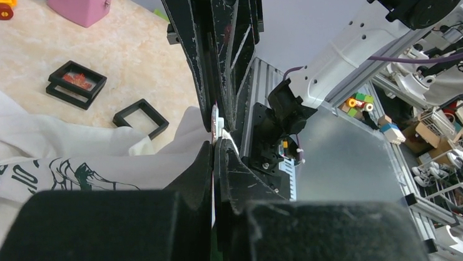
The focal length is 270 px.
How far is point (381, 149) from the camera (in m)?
0.874
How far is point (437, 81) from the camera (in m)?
1.282
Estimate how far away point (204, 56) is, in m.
0.169
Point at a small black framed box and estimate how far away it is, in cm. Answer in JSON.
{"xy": [76, 85], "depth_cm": 44.7}
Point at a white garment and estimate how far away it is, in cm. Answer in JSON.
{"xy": [6, 142], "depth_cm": 34.6}
